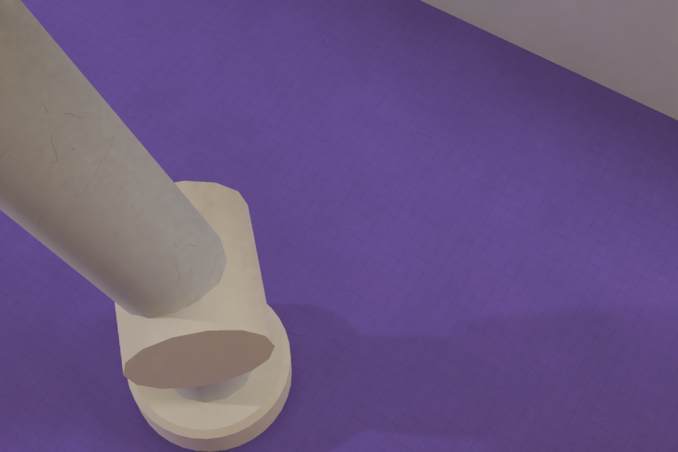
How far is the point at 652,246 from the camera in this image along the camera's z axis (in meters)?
0.684

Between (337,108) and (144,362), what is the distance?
0.960ft

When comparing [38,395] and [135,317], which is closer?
[135,317]

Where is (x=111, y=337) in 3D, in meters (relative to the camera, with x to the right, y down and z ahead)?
(-0.140, 0.069, 0.651)

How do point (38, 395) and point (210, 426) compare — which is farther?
point (38, 395)

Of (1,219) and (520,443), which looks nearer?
(520,443)

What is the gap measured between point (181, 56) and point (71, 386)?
24.9 cm

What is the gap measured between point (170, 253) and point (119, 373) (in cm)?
22.3

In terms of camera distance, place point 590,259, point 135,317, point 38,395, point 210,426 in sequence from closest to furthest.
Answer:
point 135,317
point 210,426
point 38,395
point 590,259

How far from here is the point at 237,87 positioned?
0.736 meters

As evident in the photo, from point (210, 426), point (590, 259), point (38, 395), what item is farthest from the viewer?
point (590, 259)

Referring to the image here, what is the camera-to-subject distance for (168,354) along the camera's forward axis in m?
0.489

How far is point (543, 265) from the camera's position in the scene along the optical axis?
26.66 inches

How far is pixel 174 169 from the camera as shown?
70.6 cm

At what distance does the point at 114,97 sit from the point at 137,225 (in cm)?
34.0

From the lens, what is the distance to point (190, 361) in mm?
502

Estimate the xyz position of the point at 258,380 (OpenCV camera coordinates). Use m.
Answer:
(-0.046, 0.088, 0.603)

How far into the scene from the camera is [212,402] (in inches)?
23.50

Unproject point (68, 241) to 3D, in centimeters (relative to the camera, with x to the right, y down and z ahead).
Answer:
(-10.2, 0.6, 40.0)

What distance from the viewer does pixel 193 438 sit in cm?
59.2

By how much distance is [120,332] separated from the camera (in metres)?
0.499

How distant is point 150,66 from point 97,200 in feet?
1.238

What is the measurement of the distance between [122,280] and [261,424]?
0.652 ft
